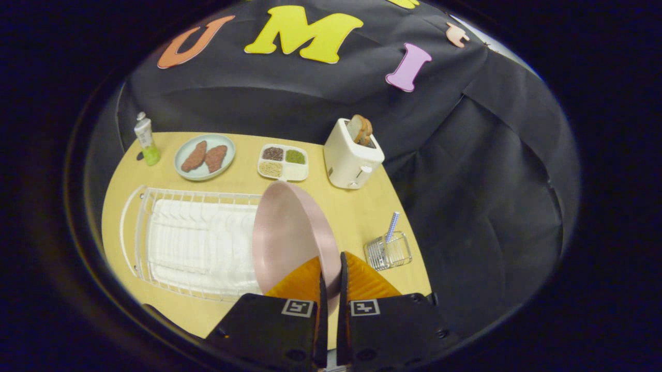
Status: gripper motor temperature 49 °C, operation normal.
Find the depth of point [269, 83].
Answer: 44.2 cm
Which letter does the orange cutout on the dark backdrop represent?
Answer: U
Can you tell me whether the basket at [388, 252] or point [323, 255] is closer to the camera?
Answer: point [323, 255]
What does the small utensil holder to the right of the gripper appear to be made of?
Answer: It appears to be made of metal wire.
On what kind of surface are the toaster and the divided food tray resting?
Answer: They are resting on a light yellowish, wood-toned tabletop.
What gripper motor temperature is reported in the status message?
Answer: 49 °C
